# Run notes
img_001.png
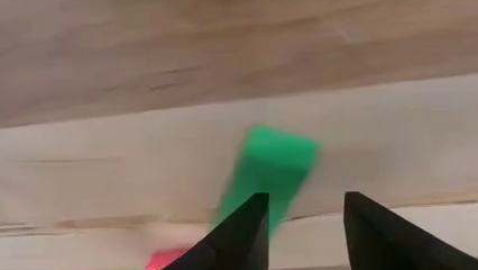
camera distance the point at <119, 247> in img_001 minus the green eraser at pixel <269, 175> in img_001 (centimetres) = 3.9
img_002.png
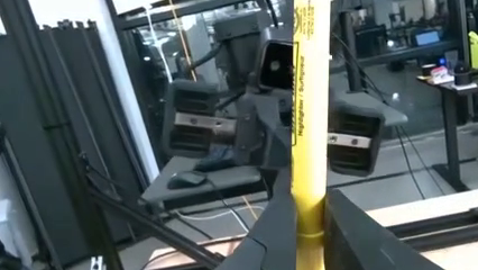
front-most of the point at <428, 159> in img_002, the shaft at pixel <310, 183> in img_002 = shaft at pixel <310, 183> in img_002
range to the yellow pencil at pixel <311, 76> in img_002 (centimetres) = 10.0
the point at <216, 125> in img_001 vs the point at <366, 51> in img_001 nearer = point at <366, 51> in img_001
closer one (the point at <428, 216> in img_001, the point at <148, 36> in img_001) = point at <148, 36> in img_001
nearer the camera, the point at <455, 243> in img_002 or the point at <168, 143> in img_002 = point at <168, 143> in img_002
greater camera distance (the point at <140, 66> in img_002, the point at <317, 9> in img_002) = point at <140, 66> in img_002
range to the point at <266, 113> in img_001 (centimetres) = 10.1
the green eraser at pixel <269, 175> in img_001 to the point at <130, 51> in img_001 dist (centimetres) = 5.5
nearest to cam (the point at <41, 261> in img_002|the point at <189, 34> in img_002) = point at <41, 261> in img_002
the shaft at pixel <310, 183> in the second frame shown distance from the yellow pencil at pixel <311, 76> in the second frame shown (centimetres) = 3.0
